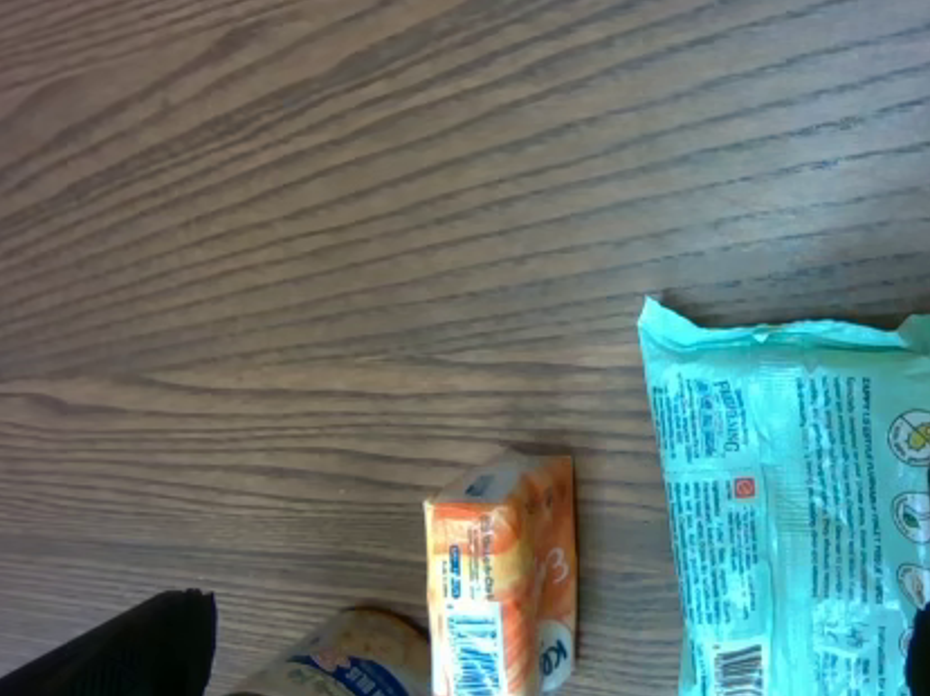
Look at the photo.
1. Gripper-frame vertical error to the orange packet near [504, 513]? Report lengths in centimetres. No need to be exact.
It's 4 centimetres down.
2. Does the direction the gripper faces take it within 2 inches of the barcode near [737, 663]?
Nope.
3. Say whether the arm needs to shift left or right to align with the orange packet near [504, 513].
Going by the photo, left.
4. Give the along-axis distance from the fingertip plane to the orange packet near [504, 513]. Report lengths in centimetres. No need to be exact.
That'd be 8 centimetres.
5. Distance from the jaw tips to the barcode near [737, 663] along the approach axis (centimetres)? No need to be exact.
Estimated 7 centimetres.
